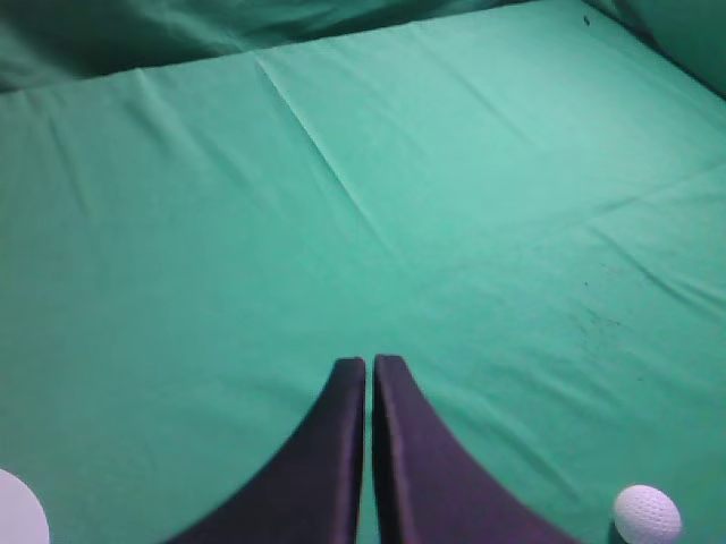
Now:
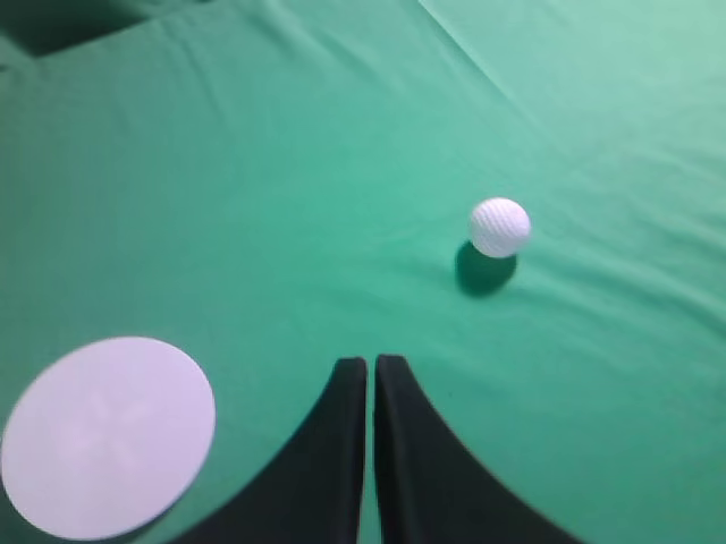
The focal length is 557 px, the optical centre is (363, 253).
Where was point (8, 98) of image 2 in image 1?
out of view
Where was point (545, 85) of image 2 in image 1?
[400, 211]
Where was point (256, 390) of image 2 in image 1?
[95, 520]
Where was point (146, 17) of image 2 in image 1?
[13, 88]
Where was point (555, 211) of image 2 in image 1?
[401, 335]
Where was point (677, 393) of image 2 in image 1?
hidden
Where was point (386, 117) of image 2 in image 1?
[255, 226]
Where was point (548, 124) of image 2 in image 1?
[401, 249]
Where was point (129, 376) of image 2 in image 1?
out of view
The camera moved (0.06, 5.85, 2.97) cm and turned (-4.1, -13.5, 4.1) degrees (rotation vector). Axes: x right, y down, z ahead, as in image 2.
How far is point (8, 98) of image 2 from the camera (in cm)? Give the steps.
In image 1: out of view, so can't triangulate
Depth ≈ 52.6 cm
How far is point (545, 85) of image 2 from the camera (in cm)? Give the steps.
In image 1: (400, 211)
Lens distortion: small
Corrected for the turn = (400, 211) rotated by (4.1, 13.5, -4.1) degrees = (533, 160)
Parallax in y = 160 - 85 = 75 px
Pixels from centre = 160 - 253 = -93 px
Depth = (focal length * move down - pixels from centre * move ahead) / parallax = (557 * 5.85 - (-93) * 2.97) / 75 = (3258.45 - (-276.21)) / 75 = 3534.66 / 75 = 47.1 cm
